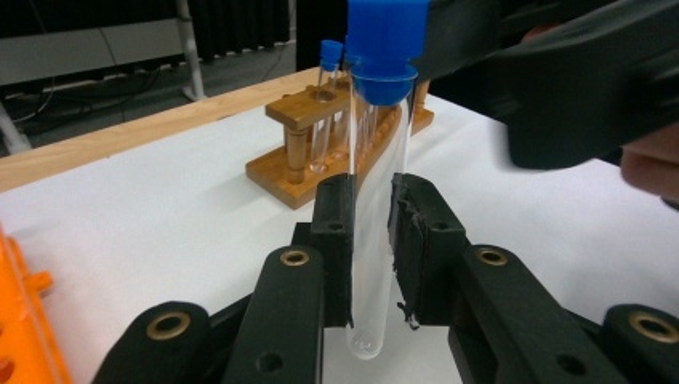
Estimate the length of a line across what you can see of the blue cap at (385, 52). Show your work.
Physical span ≈ 1.2 cm
Edges: (353, 52), (421, 52)
Apparent span = 421 - 353 = 68 px
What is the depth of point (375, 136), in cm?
6.8
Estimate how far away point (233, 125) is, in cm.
40.5
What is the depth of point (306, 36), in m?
1.434
